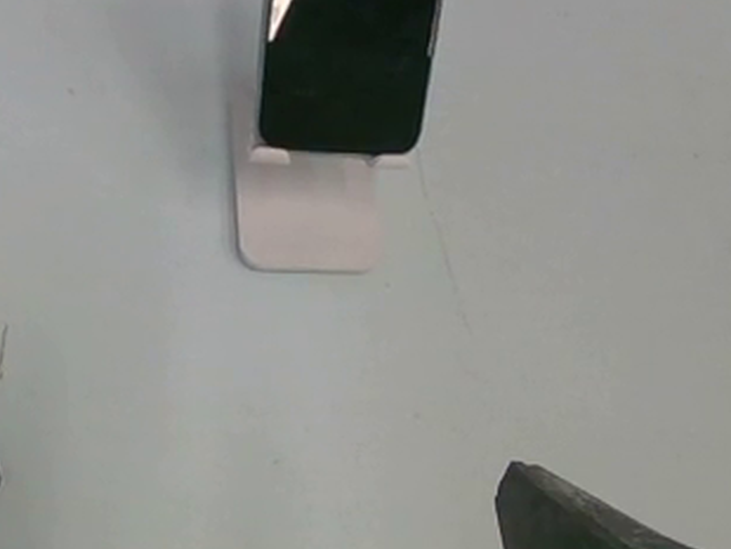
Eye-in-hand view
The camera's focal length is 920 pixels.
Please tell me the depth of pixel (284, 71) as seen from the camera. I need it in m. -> ~0.380m
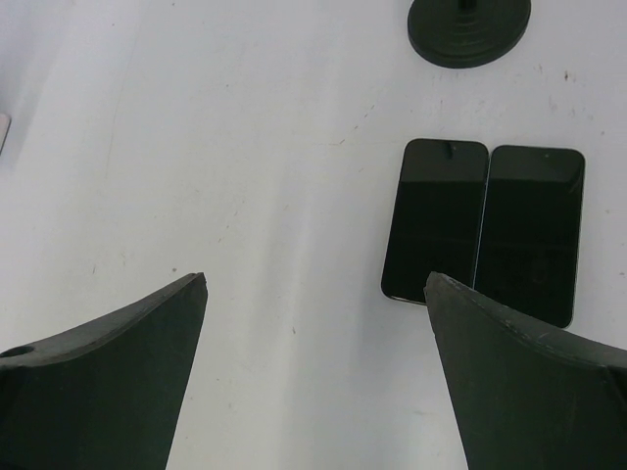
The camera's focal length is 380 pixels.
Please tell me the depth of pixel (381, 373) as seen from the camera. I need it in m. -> ~0.307m
